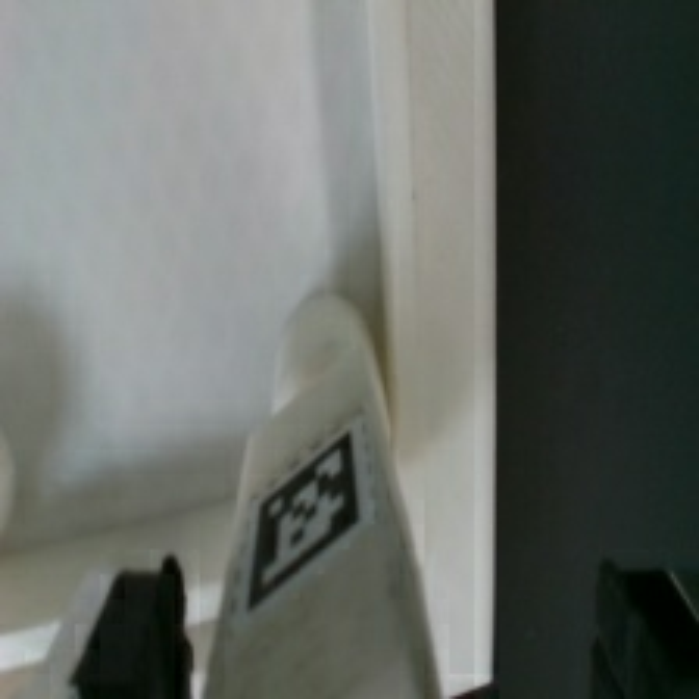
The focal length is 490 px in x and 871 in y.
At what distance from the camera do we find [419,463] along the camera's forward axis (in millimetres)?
135

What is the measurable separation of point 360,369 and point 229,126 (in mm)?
57

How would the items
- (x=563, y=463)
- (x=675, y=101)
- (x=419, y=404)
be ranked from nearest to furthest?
(x=419, y=404), (x=675, y=101), (x=563, y=463)

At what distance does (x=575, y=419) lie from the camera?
170 millimetres

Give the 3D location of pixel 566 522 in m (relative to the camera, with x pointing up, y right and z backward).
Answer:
(-0.036, 0.076, -0.178)

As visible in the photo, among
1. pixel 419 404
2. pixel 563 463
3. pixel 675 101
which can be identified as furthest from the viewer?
pixel 563 463

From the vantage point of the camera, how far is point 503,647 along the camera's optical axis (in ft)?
0.61

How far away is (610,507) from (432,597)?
7.8 cm

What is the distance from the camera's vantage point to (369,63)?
0.14 meters

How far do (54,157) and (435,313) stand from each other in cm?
10.6

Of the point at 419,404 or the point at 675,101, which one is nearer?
the point at 419,404

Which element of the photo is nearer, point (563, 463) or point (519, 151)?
point (519, 151)

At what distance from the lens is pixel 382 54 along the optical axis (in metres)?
0.11

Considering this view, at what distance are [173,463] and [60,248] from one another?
48mm

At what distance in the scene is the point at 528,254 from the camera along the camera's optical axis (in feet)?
0.51

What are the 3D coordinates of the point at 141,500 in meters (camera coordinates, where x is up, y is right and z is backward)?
(-0.028, -0.068, -0.157)

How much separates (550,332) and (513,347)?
0.042 feet

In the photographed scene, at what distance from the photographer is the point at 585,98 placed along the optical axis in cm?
14.9

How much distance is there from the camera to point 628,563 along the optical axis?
0.604 feet

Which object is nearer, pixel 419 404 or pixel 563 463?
pixel 419 404

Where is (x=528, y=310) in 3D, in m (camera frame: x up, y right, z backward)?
(0.006, 0.057, -0.161)

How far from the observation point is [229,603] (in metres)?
0.07

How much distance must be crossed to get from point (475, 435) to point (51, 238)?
123 millimetres
